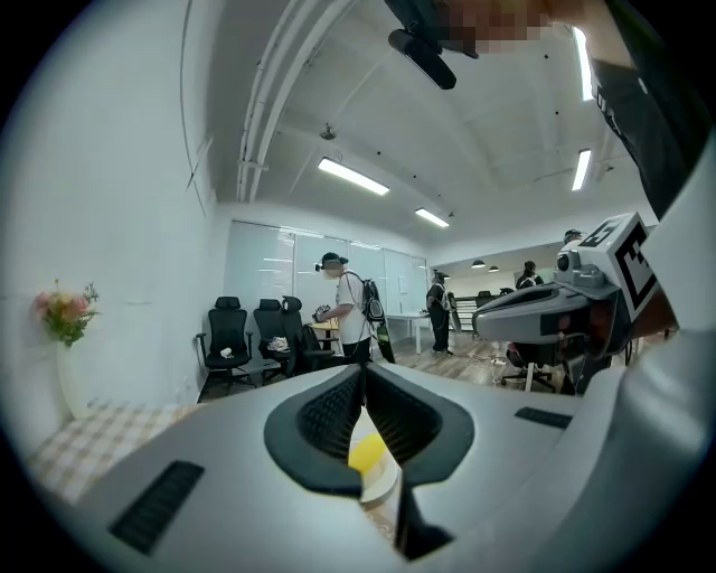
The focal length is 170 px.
From where the picture was taken, point (484, 359) is about 223 cm away.
The image puts point (278, 213) at a depth of 258 cm.
From the viewpoint of this photo, point (467, 367) is 210 cm away.
The camera sees point (435, 331) at a depth of 293 cm.
The camera depth at point (215, 379) is 166 cm.
The depth of point (453, 281) is 606 cm.
From where the picture was taken, point (250, 165) is about 150 cm away.
